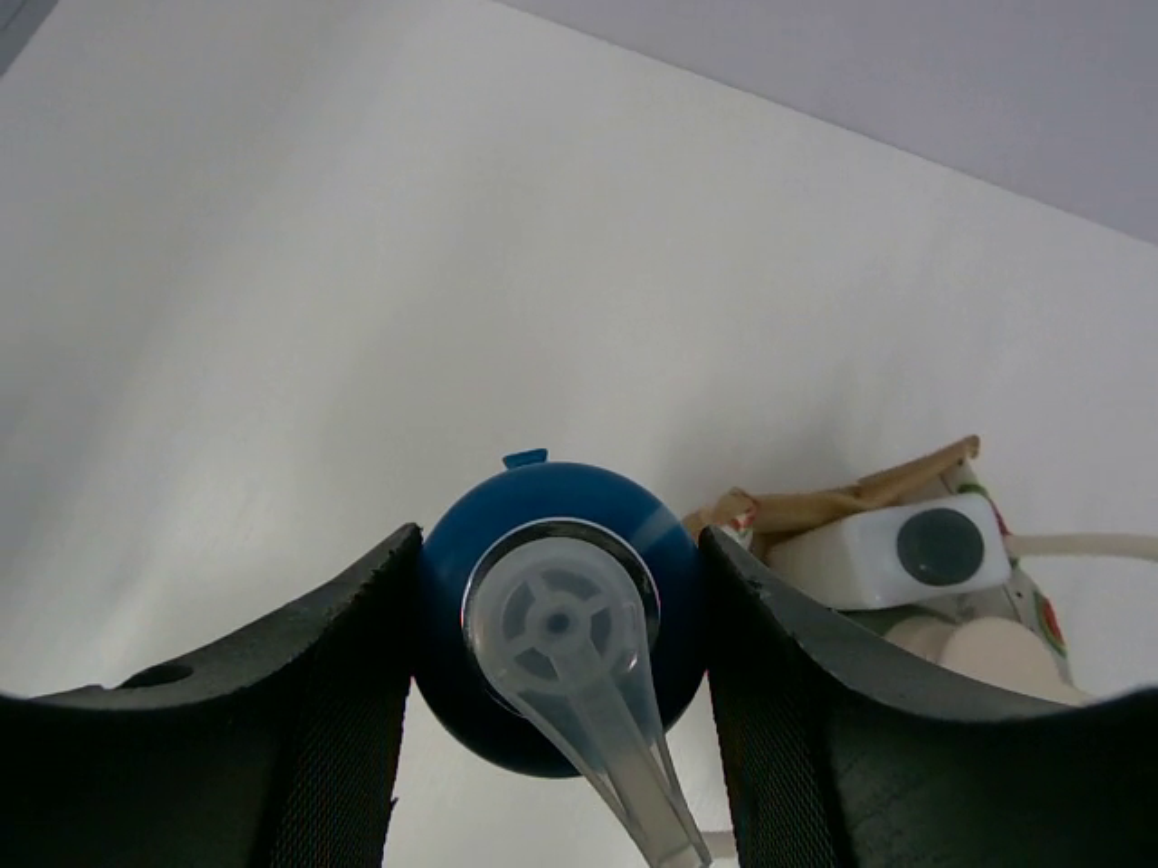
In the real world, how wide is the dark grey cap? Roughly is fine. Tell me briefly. The width across the dark grey cap works out to 0.04 m.
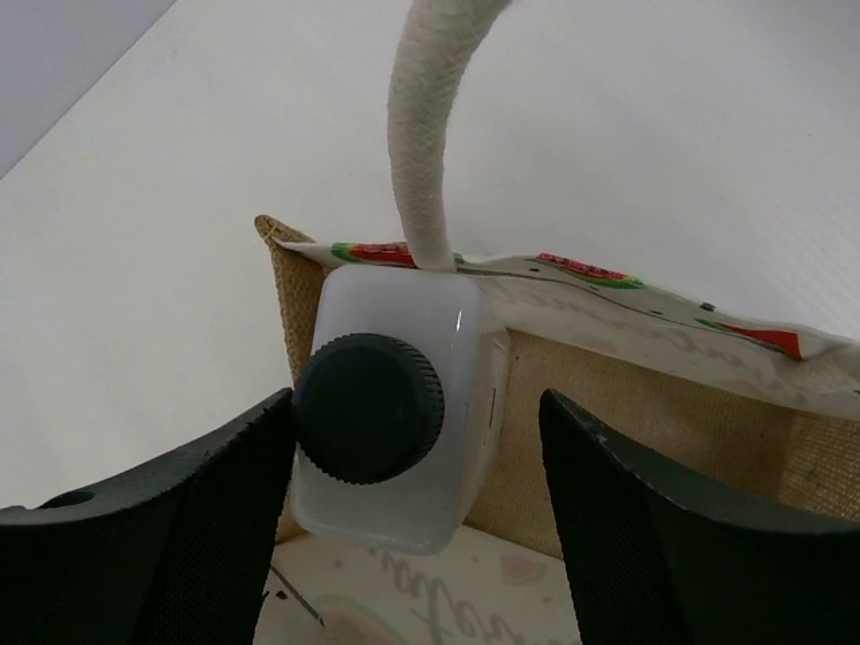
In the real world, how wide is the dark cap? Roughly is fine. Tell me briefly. The width across the dark cap works out to 0.04 m.
